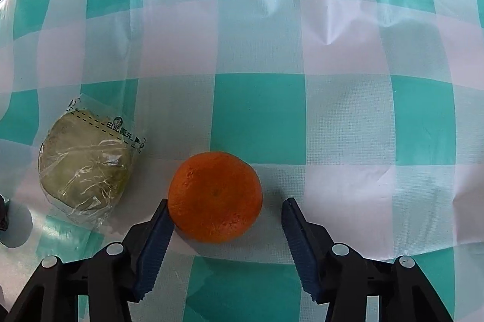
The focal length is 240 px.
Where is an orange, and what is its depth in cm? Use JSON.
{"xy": [215, 196], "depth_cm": 9.6}
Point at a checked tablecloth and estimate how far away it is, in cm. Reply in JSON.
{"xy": [257, 107], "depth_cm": 13.9}
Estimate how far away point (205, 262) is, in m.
0.111
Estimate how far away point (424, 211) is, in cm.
10.5
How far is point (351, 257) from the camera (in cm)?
6.2
